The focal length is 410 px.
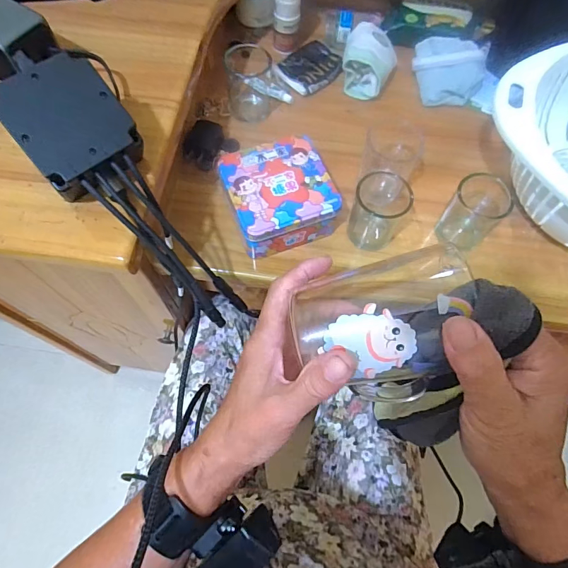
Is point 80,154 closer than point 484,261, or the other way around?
point 80,154

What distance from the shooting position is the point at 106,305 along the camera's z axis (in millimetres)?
543

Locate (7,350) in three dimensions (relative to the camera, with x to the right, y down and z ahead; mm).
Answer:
(-726, 173, 1071)

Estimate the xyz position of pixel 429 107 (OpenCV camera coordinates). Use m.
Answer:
(0.182, -0.222, 0.512)

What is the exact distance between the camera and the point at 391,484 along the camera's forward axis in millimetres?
483

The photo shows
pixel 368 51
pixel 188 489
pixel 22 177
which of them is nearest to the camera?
pixel 188 489

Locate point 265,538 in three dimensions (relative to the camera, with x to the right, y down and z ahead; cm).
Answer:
(-1.3, 17.9, 28.7)

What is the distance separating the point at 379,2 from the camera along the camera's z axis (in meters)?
0.57

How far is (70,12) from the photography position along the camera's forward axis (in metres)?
0.42

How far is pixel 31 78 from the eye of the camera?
0.28m

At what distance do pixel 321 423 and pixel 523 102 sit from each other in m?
0.43

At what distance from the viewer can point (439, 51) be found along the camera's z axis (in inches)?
20.05

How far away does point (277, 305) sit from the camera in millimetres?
283

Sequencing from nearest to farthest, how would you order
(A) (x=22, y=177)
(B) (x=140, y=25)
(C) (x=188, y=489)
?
(C) (x=188, y=489), (A) (x=22, y=177), (B) (x=140, y=25)

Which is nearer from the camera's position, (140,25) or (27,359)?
(140,25)

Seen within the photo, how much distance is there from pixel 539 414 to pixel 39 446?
1162mm

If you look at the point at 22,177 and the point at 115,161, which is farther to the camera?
the point at 22,177

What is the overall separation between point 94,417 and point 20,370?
229 mm

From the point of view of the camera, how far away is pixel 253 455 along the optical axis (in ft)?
0.86

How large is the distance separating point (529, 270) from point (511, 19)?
31.5cm

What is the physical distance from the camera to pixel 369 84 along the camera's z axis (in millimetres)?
503

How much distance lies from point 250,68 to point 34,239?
1.132 feet

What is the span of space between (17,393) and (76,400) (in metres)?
0.15
